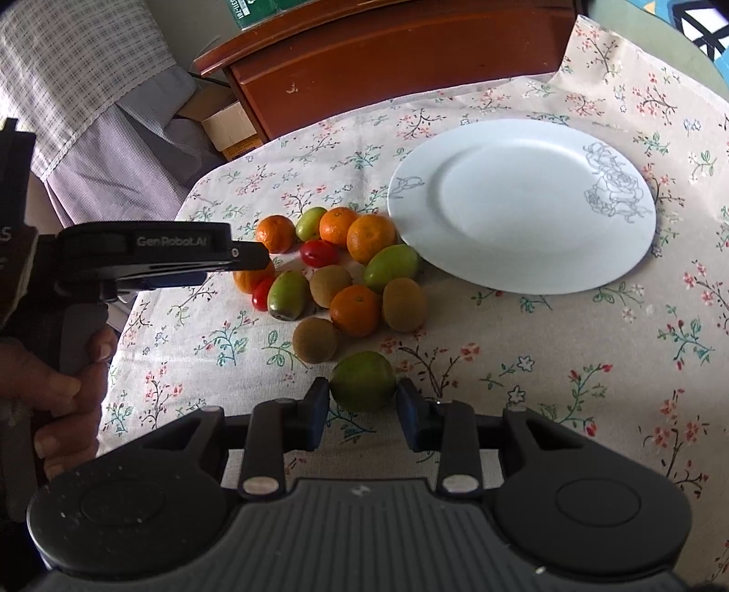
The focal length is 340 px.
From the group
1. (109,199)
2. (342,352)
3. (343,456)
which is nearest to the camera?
(343,456)

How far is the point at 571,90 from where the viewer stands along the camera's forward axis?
0.284m

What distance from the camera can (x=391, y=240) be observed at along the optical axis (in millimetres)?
213

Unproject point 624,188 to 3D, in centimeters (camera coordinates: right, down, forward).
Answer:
(19.4, -8.6, 18.1)

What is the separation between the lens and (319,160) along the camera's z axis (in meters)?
0.342

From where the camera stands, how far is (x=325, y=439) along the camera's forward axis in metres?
0.166

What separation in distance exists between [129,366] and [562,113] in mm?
497

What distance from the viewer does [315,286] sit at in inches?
8.24

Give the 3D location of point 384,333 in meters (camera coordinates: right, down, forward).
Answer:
(0.014, 0.015, 0.193)

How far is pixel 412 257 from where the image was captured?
7.75 inches

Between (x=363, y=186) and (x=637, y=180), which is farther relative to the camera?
(x=363, y=186)

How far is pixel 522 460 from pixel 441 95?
0.407m

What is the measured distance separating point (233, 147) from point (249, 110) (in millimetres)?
188

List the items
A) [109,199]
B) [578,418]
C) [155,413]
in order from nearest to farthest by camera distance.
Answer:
[578,418]
[155,413]
[109,199]

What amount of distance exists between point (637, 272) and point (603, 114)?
8.96 inches

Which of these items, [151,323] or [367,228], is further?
[151,323]

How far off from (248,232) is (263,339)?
137 mm

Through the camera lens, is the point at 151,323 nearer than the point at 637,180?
No

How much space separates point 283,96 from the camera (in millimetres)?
354

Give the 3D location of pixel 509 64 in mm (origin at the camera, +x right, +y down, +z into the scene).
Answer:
(179, -289, 300)

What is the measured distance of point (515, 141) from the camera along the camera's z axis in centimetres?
25.2

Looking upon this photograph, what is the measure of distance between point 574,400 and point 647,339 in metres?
0.059

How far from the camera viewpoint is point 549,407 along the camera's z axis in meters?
0.137
